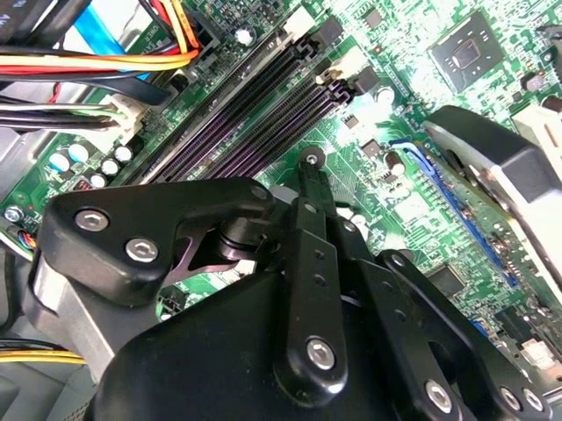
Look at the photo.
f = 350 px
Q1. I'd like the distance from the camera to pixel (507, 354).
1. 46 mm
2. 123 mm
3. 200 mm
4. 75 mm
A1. 3

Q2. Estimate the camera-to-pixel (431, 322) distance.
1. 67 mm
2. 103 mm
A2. 2

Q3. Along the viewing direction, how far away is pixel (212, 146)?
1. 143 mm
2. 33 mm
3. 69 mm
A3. 1

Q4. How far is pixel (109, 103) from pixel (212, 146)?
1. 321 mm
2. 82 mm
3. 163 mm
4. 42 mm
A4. 4

